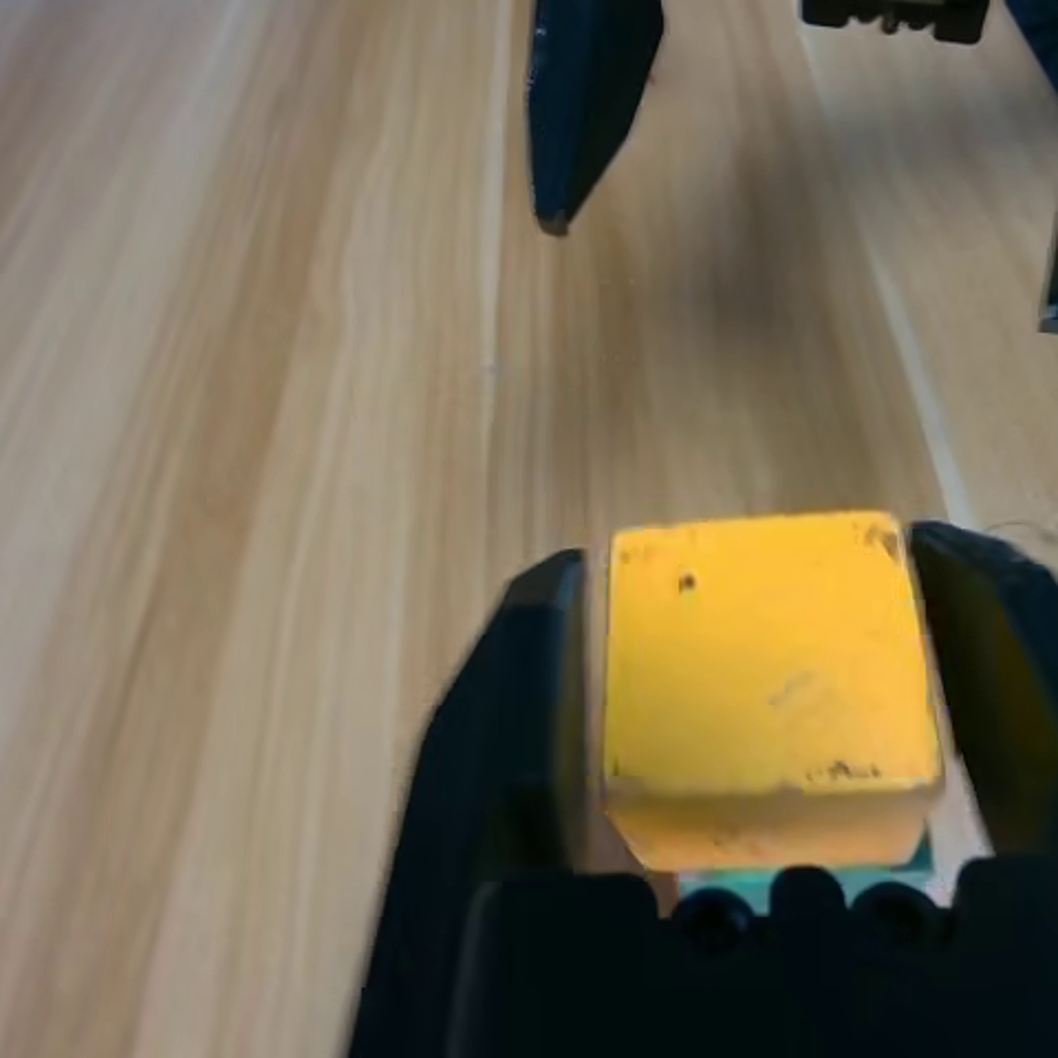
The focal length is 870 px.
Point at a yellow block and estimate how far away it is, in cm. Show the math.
Pixel: (768, 704)
Opposite edges: (608, 703), (929, 685)
Apparent size = sqrt((929 - 608)**2 + (703 - 685)**2) = 322 px
True size ~ 4.1 cm
Distance = focal length * true size / apparent size = 870 * 4.1 / 322 = 11.1 cm
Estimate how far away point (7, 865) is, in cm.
23.6
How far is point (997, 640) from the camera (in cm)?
10.3
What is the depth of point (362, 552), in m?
0.277
